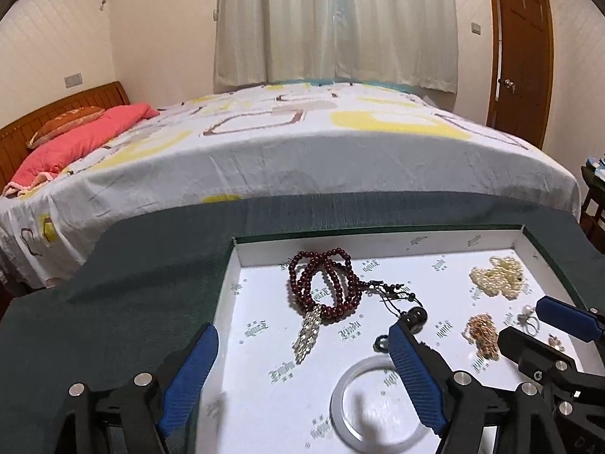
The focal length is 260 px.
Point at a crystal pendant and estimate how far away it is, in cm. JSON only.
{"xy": [309, 332], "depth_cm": 18.4}
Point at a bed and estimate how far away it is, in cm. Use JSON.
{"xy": [304, 149], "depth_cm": 36.9}
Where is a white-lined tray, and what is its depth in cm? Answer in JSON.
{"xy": [379, 241], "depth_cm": 23.2}
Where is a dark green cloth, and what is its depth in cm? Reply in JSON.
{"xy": [137, 291], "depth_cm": 23.5}
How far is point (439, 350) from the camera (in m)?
0.165
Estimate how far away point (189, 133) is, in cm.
50.6
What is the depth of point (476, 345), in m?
0.162
